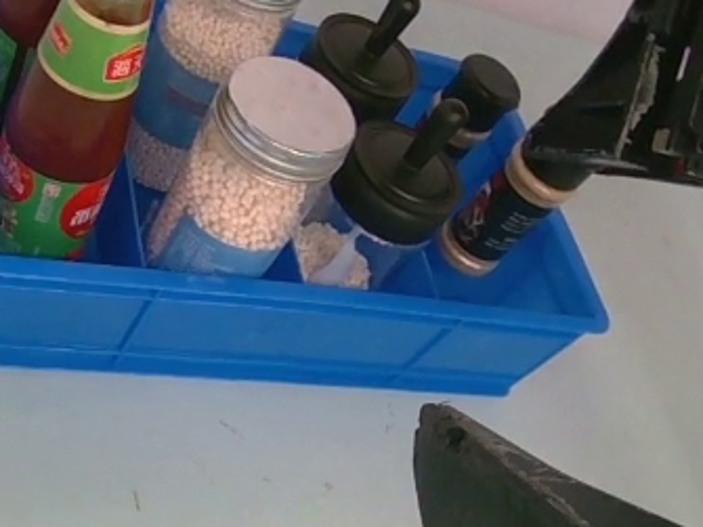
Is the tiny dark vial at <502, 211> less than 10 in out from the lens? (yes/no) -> no
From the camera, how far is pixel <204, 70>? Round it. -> 18 in
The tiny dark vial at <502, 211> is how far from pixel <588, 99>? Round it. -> 3 in
